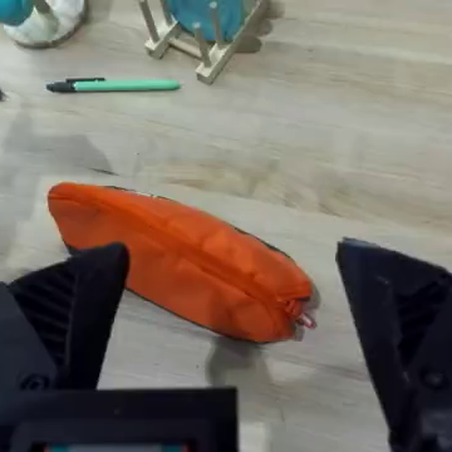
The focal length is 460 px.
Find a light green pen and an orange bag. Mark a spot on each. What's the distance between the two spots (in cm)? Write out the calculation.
Light green pen: pixel (75, 86), depth ≈ 49.3 cm
Orange bag: pixel (209, 271), depth ≈ 33.7 cm
Difference across the image ≈ 23.6 cm
Depth difference = 49.3 - 33.7 = 15.6 cm
Distance = √(difference across the image² + depth difference²) = √(23.6² + 15.6²) = 28.3 cm
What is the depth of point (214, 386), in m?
0.399
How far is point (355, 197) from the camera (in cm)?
42.6
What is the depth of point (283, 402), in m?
0.377
